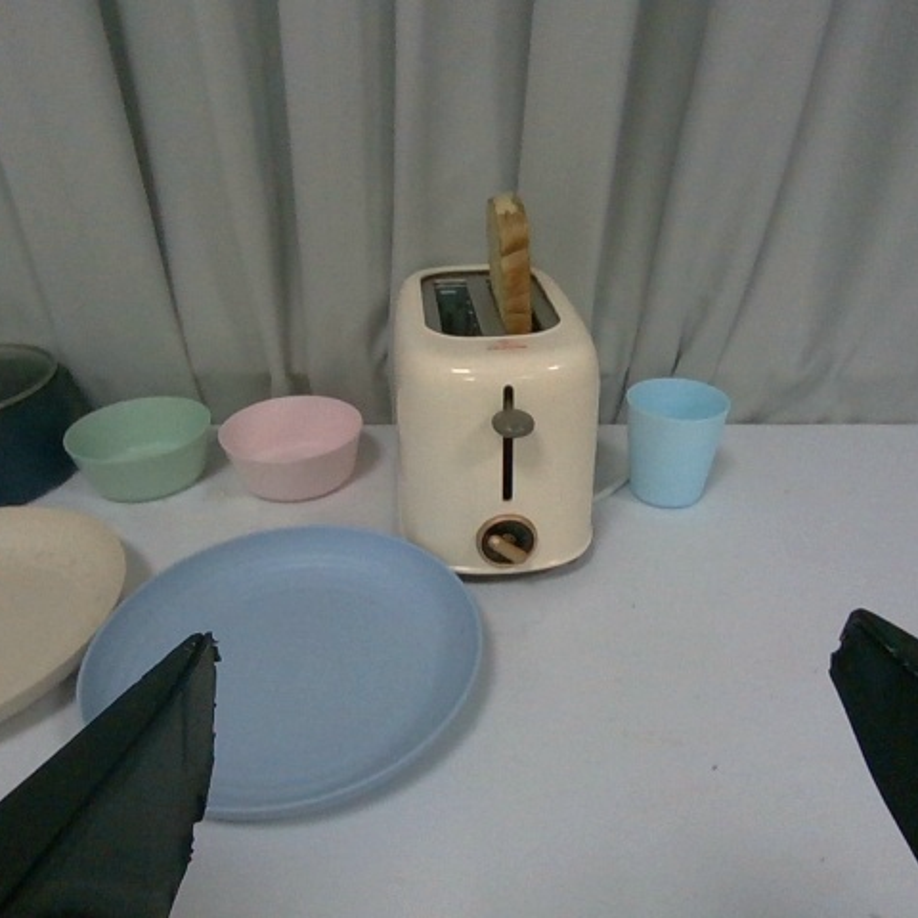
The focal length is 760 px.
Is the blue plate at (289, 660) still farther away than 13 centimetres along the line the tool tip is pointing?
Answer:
yep
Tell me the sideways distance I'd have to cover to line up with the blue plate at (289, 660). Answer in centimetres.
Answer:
left 9.5
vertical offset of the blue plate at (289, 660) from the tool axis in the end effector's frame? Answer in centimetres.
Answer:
down 25.8
